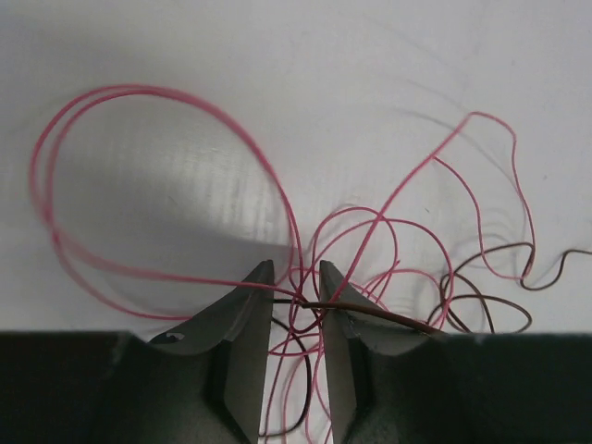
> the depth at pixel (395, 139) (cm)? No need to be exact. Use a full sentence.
Measured from the camera, pixel (395, 139) is 17 centimetres away.
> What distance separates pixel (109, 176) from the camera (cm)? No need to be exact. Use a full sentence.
The distance from the camera to pixel (109, 176) is 12 centimetres.
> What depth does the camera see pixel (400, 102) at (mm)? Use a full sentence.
The distance from the camera to pixel (400, 102) is 170 millimetres.
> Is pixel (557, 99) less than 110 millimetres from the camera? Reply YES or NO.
NO.
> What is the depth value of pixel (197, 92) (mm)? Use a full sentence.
The depth of pixel (197, 92) is 132 millimetres.
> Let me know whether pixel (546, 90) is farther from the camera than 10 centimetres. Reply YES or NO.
YES.
